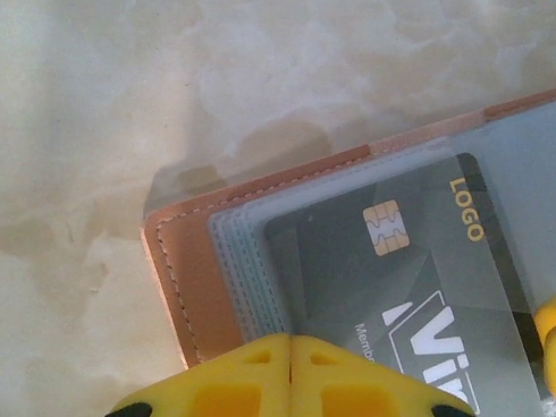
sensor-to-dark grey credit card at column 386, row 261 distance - 10 cm
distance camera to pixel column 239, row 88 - 11 cm
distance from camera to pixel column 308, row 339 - 9 cm
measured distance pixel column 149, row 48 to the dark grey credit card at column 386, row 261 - 7 cm
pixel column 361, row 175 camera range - 10 cm
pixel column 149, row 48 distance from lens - 10 cm
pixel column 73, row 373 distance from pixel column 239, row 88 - 7 cm
